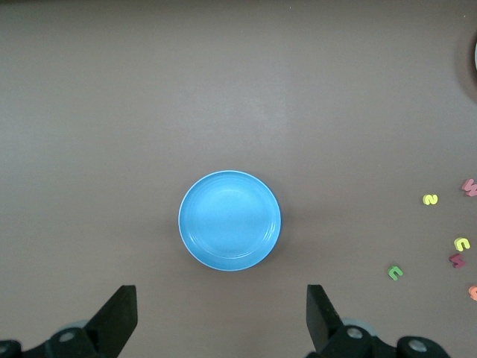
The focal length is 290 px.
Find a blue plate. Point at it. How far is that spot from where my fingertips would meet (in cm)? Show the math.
Where the fingertips would meet: at (222, 291), depth ≈ 16.4 cm
Blue plate: at (229, 212), depth ≈ 57.4 cm
Forward = object depth − fingertip depth = 57.4 − 16.4 = 41.0 cm
Right of the fingertips ≈ -1.3 cm
Down from the fingertips ≈ -0.3 cm
Straight-line distance = √(forward² + right² + down²) = √(41.0² + (-1.3)² + (-0.3)²) = 41.0 cm
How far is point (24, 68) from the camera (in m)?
0.560
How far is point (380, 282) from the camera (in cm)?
58.7
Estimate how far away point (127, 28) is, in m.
0.551
